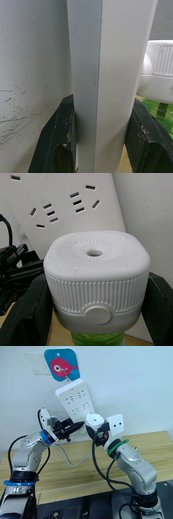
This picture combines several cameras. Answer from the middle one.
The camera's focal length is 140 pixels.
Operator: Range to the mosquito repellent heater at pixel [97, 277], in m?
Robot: The mosquito repellent heater at pixel [97, 277] has a depth from the camera of 0.060 m.
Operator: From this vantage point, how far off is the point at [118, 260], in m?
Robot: The camera is separated from the point at [118, 260] by 0.068 m.
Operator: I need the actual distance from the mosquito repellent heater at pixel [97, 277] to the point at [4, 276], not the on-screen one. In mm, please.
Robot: The point at [4, 276] lies at a distance from the mosquito repellent heater at pixel [97, 277] of about 107 mm.
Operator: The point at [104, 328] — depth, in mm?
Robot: The range from the camera to the point at [104, 328] is 73 mm.
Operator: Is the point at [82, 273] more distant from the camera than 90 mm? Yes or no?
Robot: No
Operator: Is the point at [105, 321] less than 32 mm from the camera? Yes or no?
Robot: No
